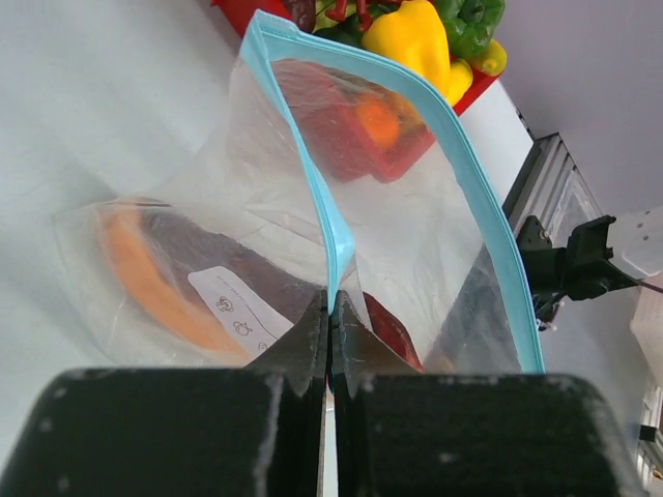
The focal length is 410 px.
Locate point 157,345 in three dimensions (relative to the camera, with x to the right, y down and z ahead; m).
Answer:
(-0.131, 0.069, 0.297)

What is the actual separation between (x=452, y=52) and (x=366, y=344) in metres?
0.425

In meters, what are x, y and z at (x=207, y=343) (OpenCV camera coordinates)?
(-0.096, 0.069, 0.305)

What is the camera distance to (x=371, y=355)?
87 millimetres

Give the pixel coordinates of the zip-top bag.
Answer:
[414,229]

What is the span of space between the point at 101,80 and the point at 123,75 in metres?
0.018

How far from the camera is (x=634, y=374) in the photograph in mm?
793

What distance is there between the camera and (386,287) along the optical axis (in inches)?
16.97

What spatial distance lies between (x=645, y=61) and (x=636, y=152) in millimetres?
163

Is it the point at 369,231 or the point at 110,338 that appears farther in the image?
the point at 369,231

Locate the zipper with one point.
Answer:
[315,185]

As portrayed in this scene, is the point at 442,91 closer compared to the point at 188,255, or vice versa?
the point at 188,255

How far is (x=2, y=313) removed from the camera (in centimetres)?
25.4

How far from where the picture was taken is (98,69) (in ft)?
1.010

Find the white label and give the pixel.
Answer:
[234,309]

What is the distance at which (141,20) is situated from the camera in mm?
332

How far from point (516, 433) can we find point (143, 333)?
0.309m

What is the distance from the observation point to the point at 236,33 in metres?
0.383

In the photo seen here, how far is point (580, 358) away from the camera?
26.64 inches

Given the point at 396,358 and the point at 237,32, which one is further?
the point at 237,32
